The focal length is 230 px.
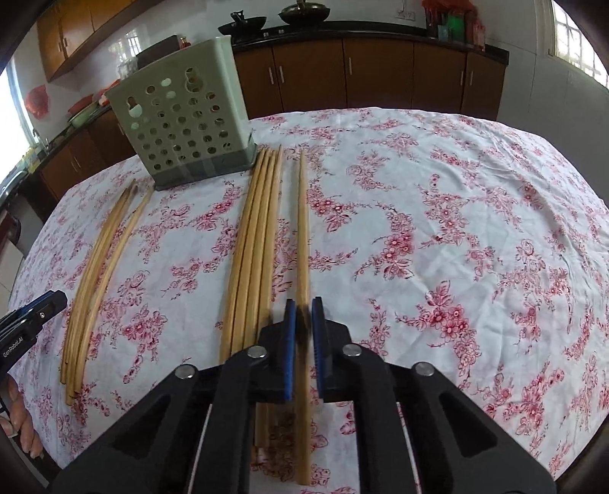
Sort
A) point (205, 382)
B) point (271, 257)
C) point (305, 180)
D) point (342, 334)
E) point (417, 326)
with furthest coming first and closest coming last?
point (305, 180) → point (271, 257) → point (417, 326) → point (342, 334) → point (205, 382)

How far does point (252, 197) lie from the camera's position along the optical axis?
19.2 centimetres

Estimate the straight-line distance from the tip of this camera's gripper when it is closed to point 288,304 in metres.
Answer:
0.020

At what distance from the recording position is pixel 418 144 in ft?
0.771

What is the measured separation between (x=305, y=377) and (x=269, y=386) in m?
0.045

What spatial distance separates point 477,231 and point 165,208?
0.288m

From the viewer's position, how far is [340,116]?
29.6 cm

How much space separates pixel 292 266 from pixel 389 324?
70 mm

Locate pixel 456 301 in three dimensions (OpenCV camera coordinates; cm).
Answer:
(9.3, 3.3, 11.8)

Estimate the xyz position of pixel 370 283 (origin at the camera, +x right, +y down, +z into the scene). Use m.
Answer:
(0.039, 0.022, 0.135)

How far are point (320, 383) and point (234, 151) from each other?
218 millimetres

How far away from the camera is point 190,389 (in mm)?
57

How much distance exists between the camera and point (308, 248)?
0.157 meters

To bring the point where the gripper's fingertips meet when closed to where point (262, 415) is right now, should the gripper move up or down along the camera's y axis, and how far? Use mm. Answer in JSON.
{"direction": "down", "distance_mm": 48}

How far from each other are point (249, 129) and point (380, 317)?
22.6 centimetres

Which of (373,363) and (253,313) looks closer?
(373,363)

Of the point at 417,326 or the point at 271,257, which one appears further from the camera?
the point at 271,257

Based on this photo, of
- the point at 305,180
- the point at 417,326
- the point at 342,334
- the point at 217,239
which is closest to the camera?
the point at 342,334

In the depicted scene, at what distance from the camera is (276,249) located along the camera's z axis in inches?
6.32

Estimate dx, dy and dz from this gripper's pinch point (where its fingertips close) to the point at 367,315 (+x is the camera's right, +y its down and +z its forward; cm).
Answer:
(3.4, 0.1, -0.6)

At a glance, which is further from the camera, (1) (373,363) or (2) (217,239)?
(2) (217,239)

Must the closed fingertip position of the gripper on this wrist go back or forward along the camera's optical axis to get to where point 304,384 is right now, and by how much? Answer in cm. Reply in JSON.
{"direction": "back", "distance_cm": 2.7}

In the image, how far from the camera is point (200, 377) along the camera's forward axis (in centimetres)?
6.5

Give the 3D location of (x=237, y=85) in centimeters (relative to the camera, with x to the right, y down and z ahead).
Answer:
(-6.5, -15.9, 18.5)

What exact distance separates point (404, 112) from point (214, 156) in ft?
0.945

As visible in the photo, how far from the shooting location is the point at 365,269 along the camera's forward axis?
142mm

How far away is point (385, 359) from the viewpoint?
0.107 meters
